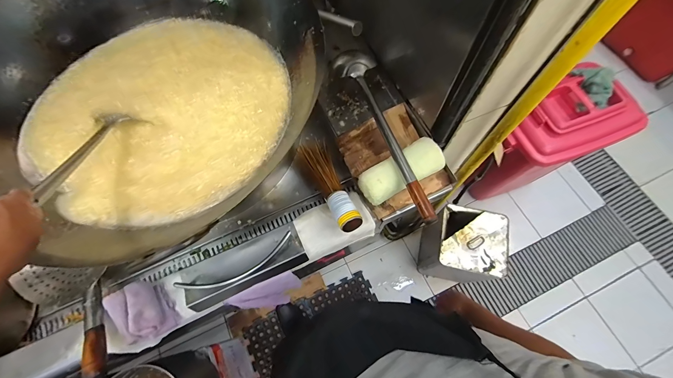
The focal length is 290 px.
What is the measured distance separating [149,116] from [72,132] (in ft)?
0.469

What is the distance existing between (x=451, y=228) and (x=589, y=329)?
2.681 feet

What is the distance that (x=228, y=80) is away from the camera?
24.43 inches

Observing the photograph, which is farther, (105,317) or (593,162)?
(593,162)

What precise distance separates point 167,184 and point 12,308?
44.1 centimetres

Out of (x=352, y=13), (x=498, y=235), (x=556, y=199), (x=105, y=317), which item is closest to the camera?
(x=105, y=317)

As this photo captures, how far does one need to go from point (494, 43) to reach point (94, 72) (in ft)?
2.560

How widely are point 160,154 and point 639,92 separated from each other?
7.703 ft

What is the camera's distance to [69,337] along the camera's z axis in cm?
57.2

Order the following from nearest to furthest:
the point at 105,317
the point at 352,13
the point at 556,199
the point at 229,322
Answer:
the point at 105,317 → the point at 352,13 → the point at 229,322 → the point at 556,199

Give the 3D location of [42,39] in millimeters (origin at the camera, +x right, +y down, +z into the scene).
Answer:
(-631, -322, 619)

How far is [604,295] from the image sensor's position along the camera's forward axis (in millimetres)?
1273

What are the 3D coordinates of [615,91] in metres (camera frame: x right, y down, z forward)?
(0.923, -0.324, 0.952)

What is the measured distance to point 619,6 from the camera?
0.336m

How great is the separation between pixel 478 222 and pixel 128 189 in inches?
42.42

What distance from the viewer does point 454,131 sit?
60.6 cm

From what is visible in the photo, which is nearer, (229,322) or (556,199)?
(229,322)

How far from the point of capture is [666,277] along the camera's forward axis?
130.1 cm

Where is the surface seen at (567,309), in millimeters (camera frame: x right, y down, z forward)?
(1024, 537, 1277)

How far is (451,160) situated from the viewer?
2.908 feet

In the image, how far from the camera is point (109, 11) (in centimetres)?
67.6

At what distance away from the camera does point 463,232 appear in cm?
107.7
